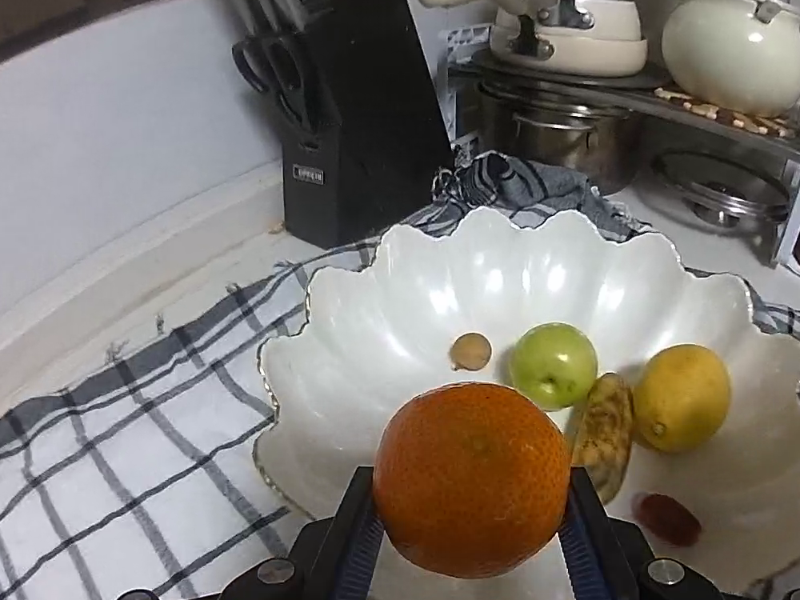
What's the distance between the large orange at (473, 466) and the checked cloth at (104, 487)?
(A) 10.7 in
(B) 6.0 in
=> A
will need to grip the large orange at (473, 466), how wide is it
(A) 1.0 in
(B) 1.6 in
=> B
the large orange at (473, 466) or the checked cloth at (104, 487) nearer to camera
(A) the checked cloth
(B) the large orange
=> B
